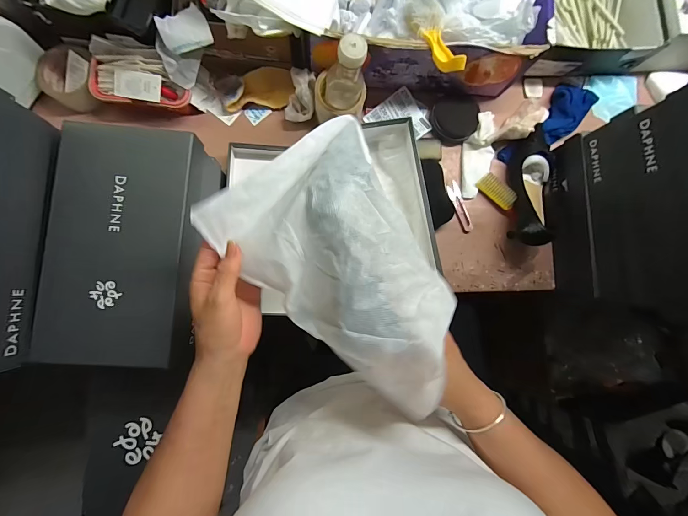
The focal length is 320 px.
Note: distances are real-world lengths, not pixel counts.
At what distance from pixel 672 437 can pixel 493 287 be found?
2.221 ft

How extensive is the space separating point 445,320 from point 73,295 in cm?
42.5

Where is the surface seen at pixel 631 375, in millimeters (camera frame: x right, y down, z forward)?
(863, 353, 949)

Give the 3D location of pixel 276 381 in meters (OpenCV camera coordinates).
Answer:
(-0.197, 0.360, 0.921)

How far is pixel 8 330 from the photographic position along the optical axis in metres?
0.348

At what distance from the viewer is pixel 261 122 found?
60.8 centimetres

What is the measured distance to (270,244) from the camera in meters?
0.304

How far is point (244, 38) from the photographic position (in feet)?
1.659

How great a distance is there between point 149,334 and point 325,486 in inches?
10.96

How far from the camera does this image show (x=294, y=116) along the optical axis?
1.913ft

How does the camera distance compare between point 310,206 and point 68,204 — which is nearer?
point 310,206

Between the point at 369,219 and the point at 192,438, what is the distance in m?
0.266

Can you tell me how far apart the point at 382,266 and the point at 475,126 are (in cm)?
47.1

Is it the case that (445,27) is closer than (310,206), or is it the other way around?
(310,206)

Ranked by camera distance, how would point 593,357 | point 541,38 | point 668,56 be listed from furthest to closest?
point 593,357 > point 668,56 > point 541,38

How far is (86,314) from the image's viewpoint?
0.376 metres

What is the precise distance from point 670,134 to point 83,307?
2.515 ft

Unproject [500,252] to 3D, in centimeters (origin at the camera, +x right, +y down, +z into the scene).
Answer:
(31.2, -1.1, 62.8)

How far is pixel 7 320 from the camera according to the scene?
1.135 ft

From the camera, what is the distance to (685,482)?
71.3cm

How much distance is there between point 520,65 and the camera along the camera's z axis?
0.544 metres

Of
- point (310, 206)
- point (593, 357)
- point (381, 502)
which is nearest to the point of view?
point (381, 502)

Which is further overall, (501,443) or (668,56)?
(668,56)
